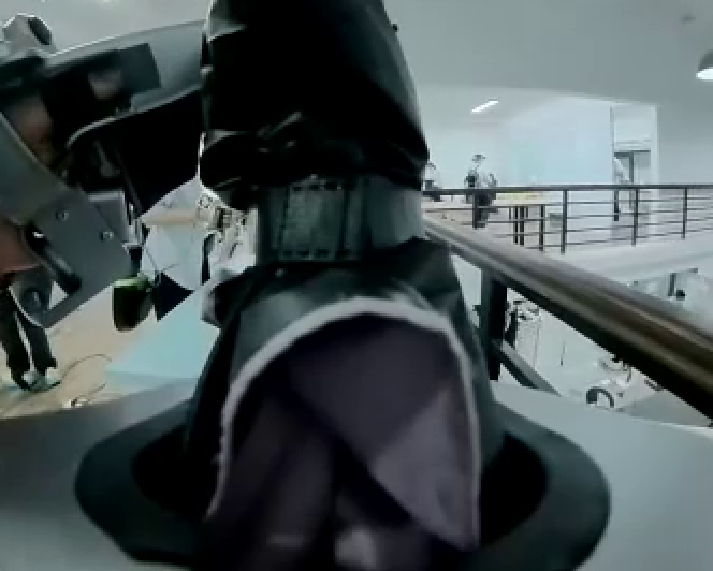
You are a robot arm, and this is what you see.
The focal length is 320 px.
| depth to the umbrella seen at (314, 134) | 0.09m |
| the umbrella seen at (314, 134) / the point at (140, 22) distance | 4.43m |
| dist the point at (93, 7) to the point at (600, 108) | 7.03m |
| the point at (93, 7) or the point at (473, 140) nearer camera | the point at (93, 7) |
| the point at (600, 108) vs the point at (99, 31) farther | the point at (600, 108) |
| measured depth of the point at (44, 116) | 0.08m |
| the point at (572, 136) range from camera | 4.11m |
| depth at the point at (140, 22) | 2.45m |
